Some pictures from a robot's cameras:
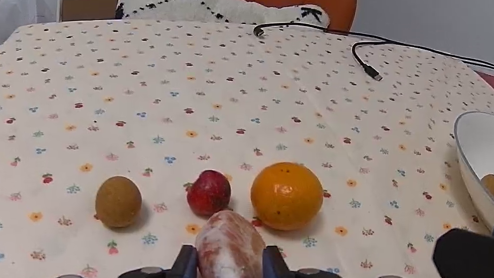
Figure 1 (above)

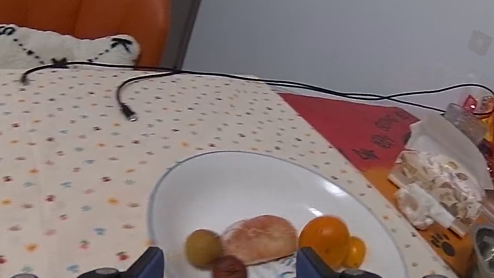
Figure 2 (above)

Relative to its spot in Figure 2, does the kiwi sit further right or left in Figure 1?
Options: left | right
left
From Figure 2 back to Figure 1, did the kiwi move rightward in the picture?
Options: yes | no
no
